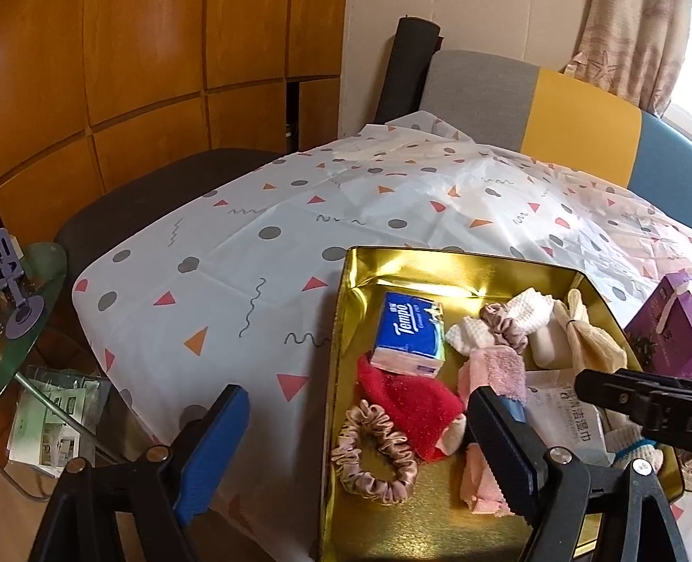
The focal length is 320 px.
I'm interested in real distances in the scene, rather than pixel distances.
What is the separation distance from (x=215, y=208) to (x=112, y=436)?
1.671ft

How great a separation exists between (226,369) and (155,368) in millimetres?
74

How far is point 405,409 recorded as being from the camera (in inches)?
7.85

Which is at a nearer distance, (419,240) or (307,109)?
(419,240)

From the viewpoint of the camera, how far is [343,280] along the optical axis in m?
0.265

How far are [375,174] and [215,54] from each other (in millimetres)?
710

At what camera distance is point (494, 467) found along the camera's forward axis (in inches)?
3.10

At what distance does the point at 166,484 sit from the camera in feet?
0.196

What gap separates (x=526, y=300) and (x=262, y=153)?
0.700m

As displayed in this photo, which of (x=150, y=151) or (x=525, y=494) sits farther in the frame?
(x=150, y=151)

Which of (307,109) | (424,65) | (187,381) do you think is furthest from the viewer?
(307,109)

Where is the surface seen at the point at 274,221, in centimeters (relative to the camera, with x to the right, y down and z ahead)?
(-10.5, -8.7, 45.0)

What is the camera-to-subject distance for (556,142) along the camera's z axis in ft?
2.510

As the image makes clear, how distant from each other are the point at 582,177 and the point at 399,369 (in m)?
0.928

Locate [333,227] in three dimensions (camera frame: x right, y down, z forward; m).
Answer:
(-0.018, -0.074, 0.435)

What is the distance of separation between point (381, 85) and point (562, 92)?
0.813 meters

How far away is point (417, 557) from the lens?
13.6 cm

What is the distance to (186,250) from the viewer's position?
15.48 inches

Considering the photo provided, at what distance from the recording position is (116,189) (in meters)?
0.608

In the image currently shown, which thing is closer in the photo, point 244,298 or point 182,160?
point 244,298

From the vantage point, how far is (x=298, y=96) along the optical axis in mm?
1128

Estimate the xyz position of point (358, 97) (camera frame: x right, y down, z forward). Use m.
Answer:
(0.054, -0.885, 1.344)

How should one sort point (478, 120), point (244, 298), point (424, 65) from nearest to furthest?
point (244, 298), point (478, 120), point (424, 65)
